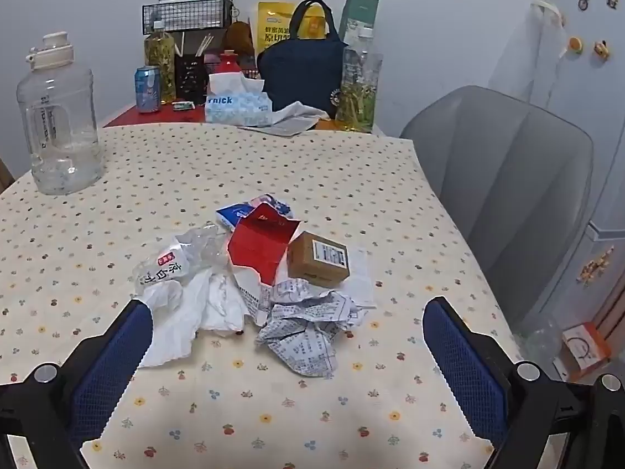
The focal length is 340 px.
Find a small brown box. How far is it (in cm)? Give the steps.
Position in the image: (318, 261)
Opposite edges: (288, 251), (349, 269)
Apparent size = sqrt((349 - 288)**2 + (269 - 251)**2) = 64 px
Real size ~ 5.4 cm
Depth = focal length * real size / apparent size = 340 * 5.4 / 64 = 28.7 cm
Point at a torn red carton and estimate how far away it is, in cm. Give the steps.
Position in the image: (259, 240)
Opposite edges: (228, 252), (276, 269)
Apparent size = sqrt((276 - 228)**2 + (269 - 252)**2) = 51 px
Real size ~ 4.3 cm
Depth = focal length * real size / apparent size = 340 * 4.3 / 51 = 28.7 cm
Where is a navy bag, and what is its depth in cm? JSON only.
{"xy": [300, 70], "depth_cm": 74.3}
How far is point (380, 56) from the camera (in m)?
0.654
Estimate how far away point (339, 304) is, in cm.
22.3
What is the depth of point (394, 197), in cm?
47.6
